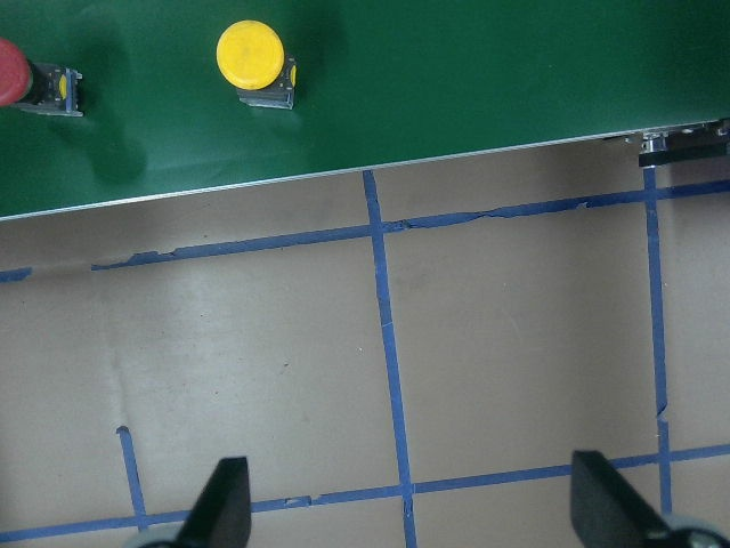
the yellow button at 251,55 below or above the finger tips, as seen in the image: above
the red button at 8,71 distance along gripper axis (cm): 17
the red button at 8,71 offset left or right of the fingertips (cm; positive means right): -22
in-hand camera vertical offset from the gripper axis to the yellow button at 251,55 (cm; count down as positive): -17
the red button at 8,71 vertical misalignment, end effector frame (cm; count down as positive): -16
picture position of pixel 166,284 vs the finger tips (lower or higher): higher
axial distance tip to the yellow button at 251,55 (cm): 18
